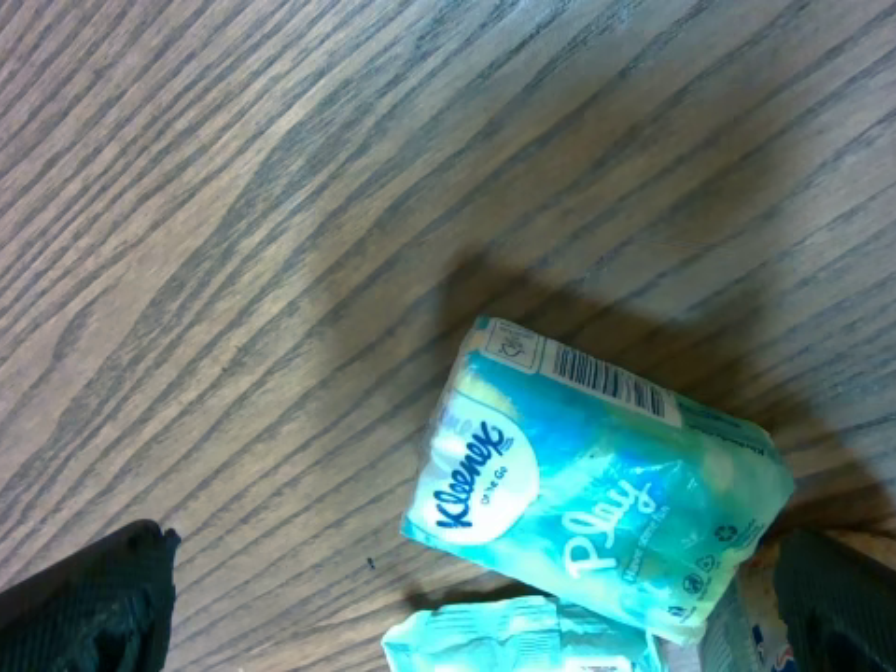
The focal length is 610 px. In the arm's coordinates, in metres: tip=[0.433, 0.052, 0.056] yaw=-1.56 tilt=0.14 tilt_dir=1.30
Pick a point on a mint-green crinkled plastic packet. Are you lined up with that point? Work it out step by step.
Mint-green crinkled plastic packet: pixel (600, 488)
Where the gripper would land: (511, 438)
Gap right in the image ≈ 0.019 m
Gap up in the image ≈ -0.010 m
Image right, in the arm's axes = (cos(yaw), sin(yaw)) = (cos(-1.56), sin(-1.56)) = (0.011, -1.000)
Image up, in the arm's axes = (-sin(yaw), cos(yaw)) = (1.000, 0.011)
Move = gap right * image right + gap up * image up = 0.019 * (0.011, -1.000) + (-0.010) * (1.000, 0.011) = (-0.010, -0.019) m
Target = tip + move = (0.433, 0.052) + (-0.010, -0.019) = (0.423, 0.033) m
Length of the move = sqrt((-0.010)^2 + (-0.019)^2) = 0.021 m
Lined up (within 0.02 m)? 0.021 >= 0.02, so no
